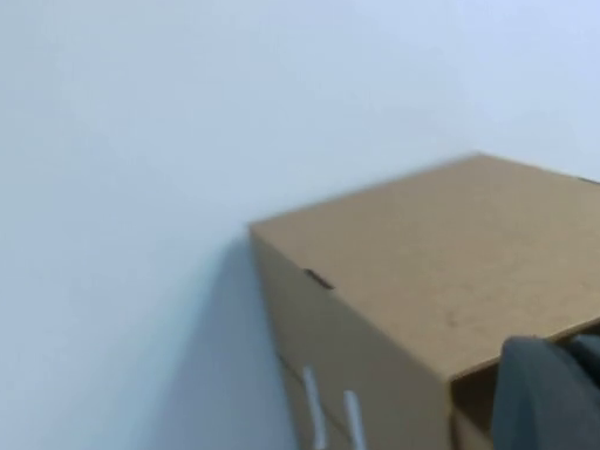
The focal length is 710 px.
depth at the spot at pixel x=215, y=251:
64.2 centimetres
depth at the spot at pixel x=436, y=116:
67.9 centimetres
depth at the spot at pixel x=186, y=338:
66.0 centimetres
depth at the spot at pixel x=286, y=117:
62.4 centimetres
